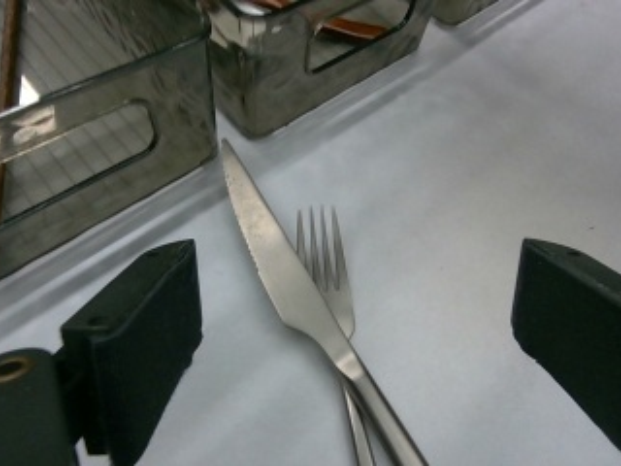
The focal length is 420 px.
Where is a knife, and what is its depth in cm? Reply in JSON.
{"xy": [292, 288], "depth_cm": 18.4}
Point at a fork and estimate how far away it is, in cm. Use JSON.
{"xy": [330, 280], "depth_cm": 20.3}
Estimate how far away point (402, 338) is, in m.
0.194
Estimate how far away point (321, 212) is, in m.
0.221
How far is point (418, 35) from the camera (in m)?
0.280
